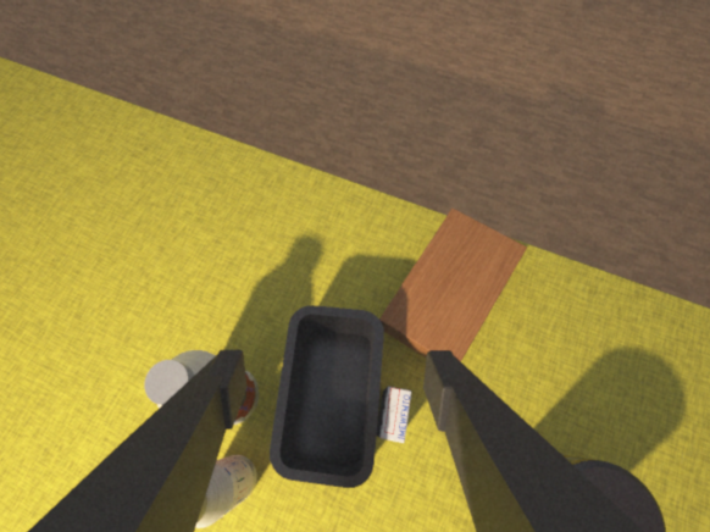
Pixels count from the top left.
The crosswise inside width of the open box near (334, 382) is 6.8 centimetres.
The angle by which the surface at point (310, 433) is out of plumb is 90 degrees.
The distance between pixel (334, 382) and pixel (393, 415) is 7.9 centimetres.
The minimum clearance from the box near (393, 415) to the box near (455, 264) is 4.5 centimetres.
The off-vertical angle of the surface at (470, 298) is 90 degrees.
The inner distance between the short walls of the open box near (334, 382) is 12.8 centimetres.
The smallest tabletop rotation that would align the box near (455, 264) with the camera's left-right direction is 57 degrees.
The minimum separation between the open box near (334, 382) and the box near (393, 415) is 0.4 centimetres.
